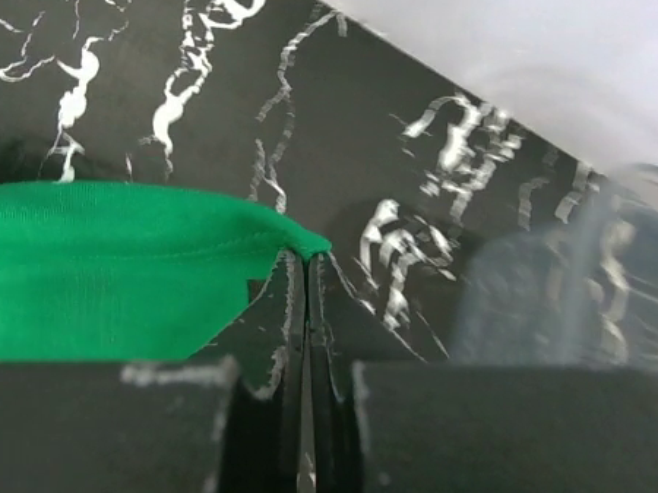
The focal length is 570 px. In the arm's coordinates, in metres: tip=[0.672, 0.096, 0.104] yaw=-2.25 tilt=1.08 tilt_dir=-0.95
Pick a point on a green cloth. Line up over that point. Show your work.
Green cloth: at (22, 271)
Going straight down, the gripper lands at: (229, 267)
Gap right in the picture ≈ -0.066 m
Gap up in the picture ≈ -0.002 m
Picture right, in the arm's axes = (cos(yaw), sin(yaw)) = (cos(-2.25), sin(-2.25)) = (-0.628, -0.778)
Picture up, in the arm's axes = (-sin(yaw), cos(yaw)) = (0.778, -0.628)
Move = gap right * picture right + gap up * picture up = -0.066 * (-0.628, -0.778) + (-0.002) * (0.778, -0.628) = (0.040, 0.053) m
New position = tip + move = (0.672, 0.096) + (0.040, 0.053) = (0.712, 0.149) m
Length of the move = sqrt(0.040^2 + 0.053^2) = 0.066 m
Lined up already (within 0.02 m)? 0.066 >= 0.02, so no
